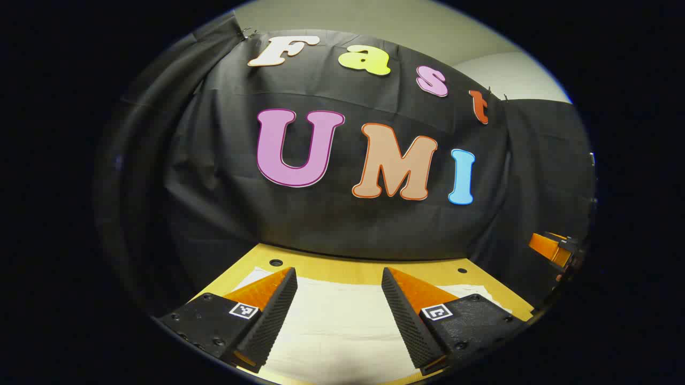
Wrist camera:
[request] Report the depth value at the spot at pixel column 298, row 221.
[reply] roughly 25.2 in
[request] From the camera, how far is the spot at pixel column 300, row 202?
[reply] roughly 24.5 in
[request] Find the distance between the spot at pixel column 312, row 219 and the camera.
[reply] roughly 25.2 in
